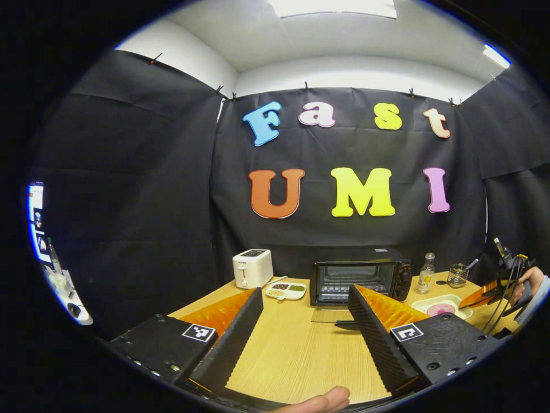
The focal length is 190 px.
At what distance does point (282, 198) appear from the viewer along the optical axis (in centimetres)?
96.2

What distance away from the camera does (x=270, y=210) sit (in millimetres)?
961

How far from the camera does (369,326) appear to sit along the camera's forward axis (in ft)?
0.253

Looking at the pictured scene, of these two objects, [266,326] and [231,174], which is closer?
[266,326]

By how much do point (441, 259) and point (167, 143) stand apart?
1.624 metres

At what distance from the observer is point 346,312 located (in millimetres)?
460

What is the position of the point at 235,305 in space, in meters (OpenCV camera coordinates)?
(-0.031, 0.078, 0.111)

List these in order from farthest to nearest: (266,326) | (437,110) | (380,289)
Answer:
(437,110) > (380,289) > (266,326)

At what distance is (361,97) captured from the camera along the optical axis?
0.890 metres

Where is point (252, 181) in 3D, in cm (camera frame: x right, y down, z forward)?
(-12.8, -15.6, 100.7)

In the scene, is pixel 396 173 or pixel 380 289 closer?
pixel 380 289

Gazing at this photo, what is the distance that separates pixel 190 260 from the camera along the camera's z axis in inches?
33.64

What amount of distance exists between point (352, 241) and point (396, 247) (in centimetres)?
24.3

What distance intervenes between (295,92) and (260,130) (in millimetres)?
415

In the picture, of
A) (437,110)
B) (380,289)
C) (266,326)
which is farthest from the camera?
(437,110)

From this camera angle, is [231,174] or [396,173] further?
[231,174]

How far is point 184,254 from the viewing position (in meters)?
0.831

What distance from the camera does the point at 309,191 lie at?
921 millimetres

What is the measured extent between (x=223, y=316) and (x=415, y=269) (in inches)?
40.06

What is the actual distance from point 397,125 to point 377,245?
0.821 metres

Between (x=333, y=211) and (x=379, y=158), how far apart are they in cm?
43.4

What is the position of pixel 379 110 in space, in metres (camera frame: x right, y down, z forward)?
(0.613, -0.690, 0.855)

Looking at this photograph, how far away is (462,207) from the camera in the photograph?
2.033ft
